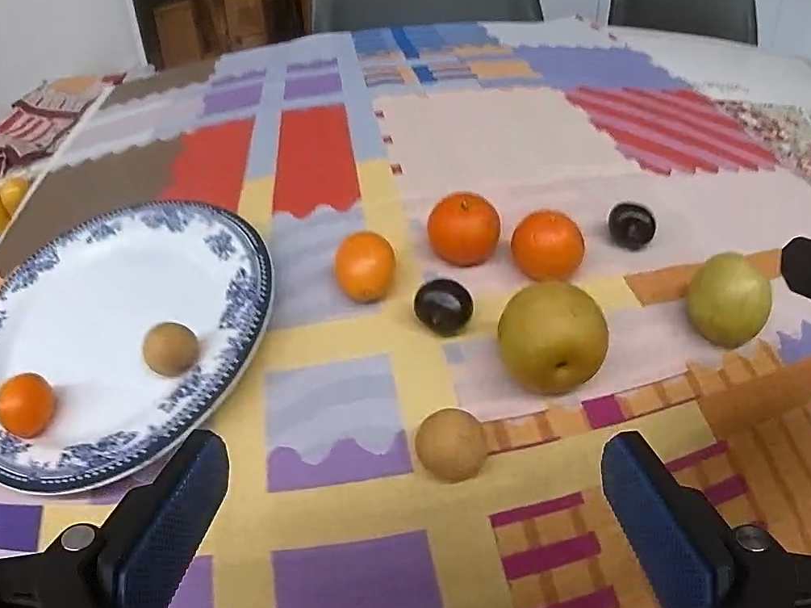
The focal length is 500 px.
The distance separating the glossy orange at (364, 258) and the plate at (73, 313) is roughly 18.8 centimetres.
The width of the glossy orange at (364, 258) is 3.1 centimetres.
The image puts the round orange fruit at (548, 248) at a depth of 24.8 centimetres.
